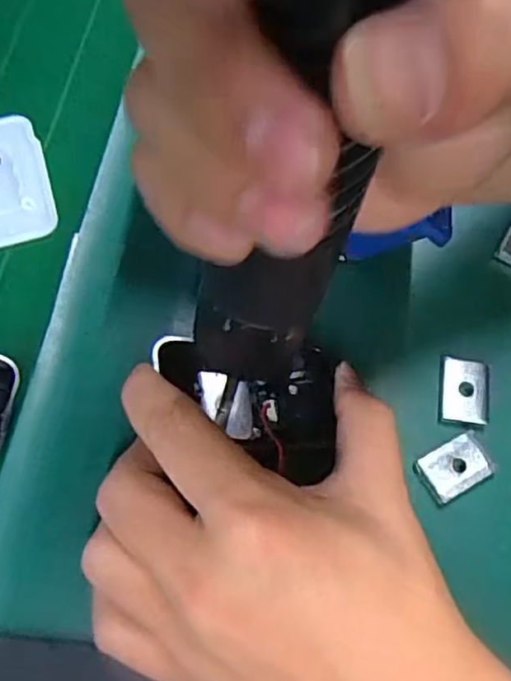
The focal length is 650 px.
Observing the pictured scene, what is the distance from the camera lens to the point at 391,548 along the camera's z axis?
0.620 feet

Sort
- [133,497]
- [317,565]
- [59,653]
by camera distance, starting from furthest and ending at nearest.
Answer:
[59,653]
[133,497]
[317,565]

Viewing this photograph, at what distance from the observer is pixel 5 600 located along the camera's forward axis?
23.0cm

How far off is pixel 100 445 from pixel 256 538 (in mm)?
116

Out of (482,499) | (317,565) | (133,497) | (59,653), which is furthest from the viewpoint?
(482,499)

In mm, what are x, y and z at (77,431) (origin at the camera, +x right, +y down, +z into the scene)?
(-74, 38, 268)

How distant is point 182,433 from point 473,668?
0.344ft

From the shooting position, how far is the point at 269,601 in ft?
0.568

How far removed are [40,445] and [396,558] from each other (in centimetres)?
15.0

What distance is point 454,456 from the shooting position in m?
0.260

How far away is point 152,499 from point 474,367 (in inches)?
5.98

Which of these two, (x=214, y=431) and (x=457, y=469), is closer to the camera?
(x=214, y=431)

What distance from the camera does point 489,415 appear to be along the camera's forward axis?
10.58 inches

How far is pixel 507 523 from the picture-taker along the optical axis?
0.253 meters

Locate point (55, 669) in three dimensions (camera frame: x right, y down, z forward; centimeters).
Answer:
(-6.9, 11.4, 22.2)

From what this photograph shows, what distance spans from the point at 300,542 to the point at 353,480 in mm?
39

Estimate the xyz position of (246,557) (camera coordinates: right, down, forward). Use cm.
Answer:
(-0.3, 5.9, 17.4)

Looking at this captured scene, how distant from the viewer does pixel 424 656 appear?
0.175m

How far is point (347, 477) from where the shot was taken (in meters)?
0.209

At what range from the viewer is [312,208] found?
0.376 feet

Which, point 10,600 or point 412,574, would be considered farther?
point 10,600

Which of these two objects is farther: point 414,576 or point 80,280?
point 80,280

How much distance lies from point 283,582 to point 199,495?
3.3 cm
